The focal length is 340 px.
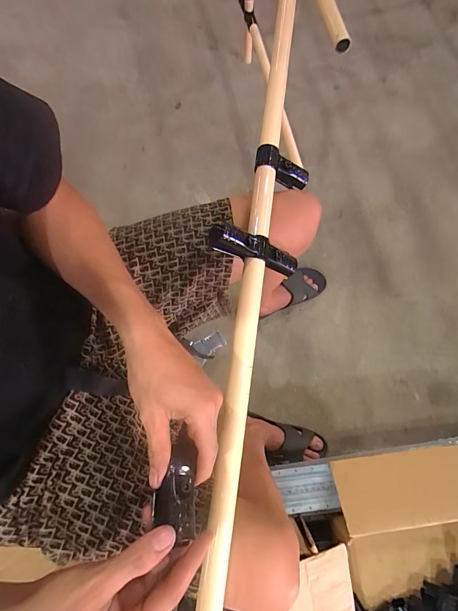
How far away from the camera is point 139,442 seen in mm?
439

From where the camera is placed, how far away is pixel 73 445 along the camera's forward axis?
41.2cm

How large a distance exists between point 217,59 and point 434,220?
859 mm

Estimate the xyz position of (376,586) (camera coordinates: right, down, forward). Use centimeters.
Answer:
(30.7, 58.0, 67.2)

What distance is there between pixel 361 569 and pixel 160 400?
0.697 meters

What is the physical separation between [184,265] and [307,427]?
1.934 feet

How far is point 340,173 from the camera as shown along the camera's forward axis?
1.049m

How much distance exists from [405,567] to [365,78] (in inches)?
54.07

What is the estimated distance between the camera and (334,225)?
1000 mm

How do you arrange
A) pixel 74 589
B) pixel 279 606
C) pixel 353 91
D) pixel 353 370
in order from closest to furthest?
pixel 74 589
pixel 279 606
pixel 353 370
pixel 353 91

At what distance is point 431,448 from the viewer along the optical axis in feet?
2.250

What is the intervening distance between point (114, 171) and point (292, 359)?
83.6cm

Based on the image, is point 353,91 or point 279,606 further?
point 353,91

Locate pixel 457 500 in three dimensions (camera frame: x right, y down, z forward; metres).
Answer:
(0.435, 0.368, 0.610)

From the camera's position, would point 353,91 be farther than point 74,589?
Yes

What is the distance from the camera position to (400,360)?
880 mm

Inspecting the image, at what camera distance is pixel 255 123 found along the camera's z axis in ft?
3.384

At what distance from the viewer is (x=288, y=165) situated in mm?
470

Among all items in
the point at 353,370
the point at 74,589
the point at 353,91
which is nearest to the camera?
the point at 74,589

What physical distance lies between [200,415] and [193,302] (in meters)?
0.247

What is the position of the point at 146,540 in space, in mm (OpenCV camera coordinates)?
(-64, 185, 268)

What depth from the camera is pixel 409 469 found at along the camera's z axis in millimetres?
655
